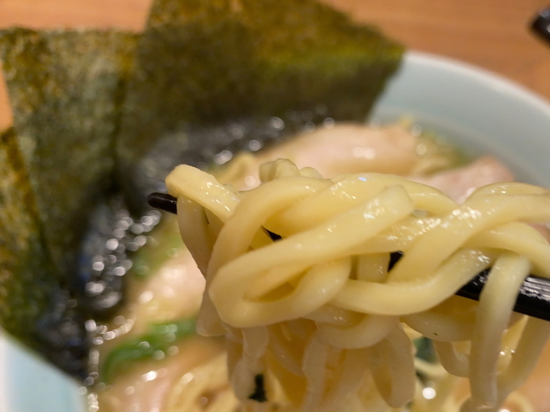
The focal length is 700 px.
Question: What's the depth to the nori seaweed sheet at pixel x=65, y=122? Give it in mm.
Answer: Approx. 213 mm.

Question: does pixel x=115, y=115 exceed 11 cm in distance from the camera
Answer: Yes.

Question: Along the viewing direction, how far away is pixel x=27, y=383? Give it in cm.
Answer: Approx. 18.6 cm.

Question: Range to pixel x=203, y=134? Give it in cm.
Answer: Approx. 26.1 cm.

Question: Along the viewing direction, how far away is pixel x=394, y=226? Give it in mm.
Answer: Approx. 124 mm.

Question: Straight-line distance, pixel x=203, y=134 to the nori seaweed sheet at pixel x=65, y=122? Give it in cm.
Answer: Approx. 5.8 cm.

